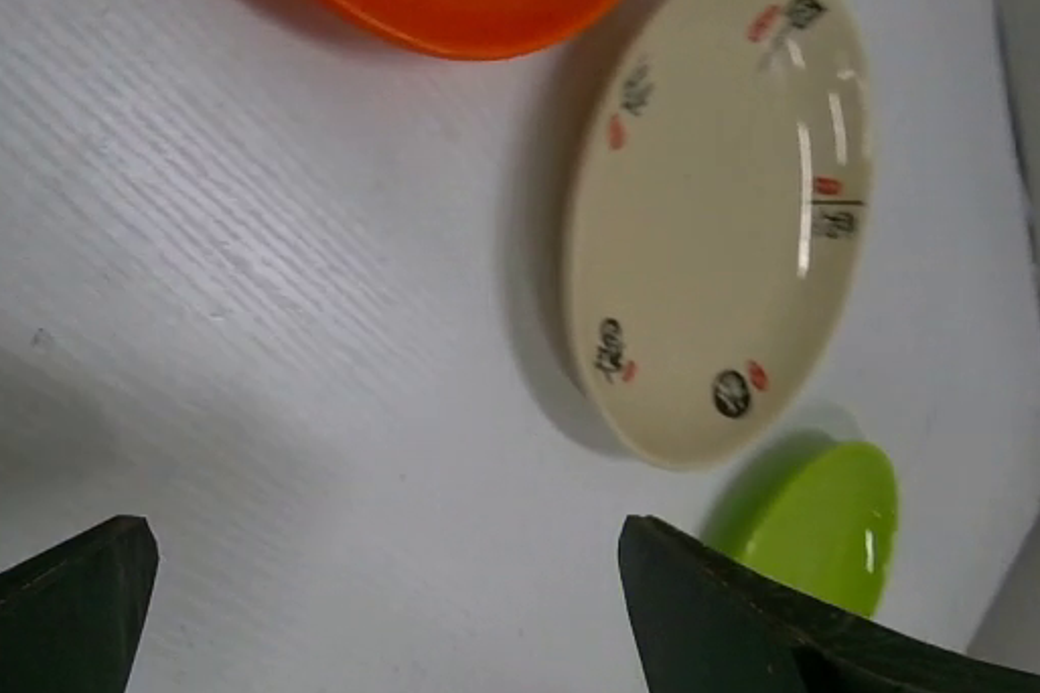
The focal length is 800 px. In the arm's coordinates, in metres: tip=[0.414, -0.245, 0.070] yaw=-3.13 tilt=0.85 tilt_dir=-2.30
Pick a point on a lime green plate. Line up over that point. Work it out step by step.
Lime green plate: pixel (809, 523)
Spot straight below the gripper: (270, 470)
Error right in the image ≈ 0.254 m
Error up in the image ≈ -0.078 m
Image right, in the arm's axes = (cos(yaw), sin(yaw)) = (cos(-3.13), sin(-3.13)) = (-1.000, -0.012)
Image up, in the arm's axes = (-sin(yaw), cos(yaw)) = (0.012, -1.000)
Move = error right × image right + error up × image up = 0.254 × (-1.000, -0.012) + (-0.078) × (0.012, -1.000) = (-0.255, 0.075) m
Goal = tip + move = (0.414, -0.245) + (-0.255, 0.075) = (0.159, -0.170) m
Length of the move = √((-0.255)² + 0.075²) = 0.266 m
Lined up already (within 0.02 m)? 0.266 ≥ 0.02, so no
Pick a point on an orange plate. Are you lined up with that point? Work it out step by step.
Orange plate: pixel (455, 3)
Spot straight below the gripper: (270, 470)
Error right in the image ≈ 0.044 m
Error up in the image ≈ 0.099 m
Image right, in the arm's axes = (cos(yaw), sin(yaw)) = (cos(-3.13), sin(-3.13)) = (-1.000, -0.012)
Image up, in the arm's axes = (-sin(yaw), cos(yaw)) = (0.012, -1.000)
Move = error right × image right + error up × image up = 0.044 × (-1.000, -0.012) + 0.099 × (0.012, -1.000) = (-0.043, -0.100) m
Goal = tip + move = (0.414, -0.245) + (-0.043, -0.100) = (0.371, -0.345) m
Length of the move = √((-0.043)² + (-0.100)²) = 0.109 m
Lined up (within 0.02 m)? 0.109 ≥ 0.02, so no
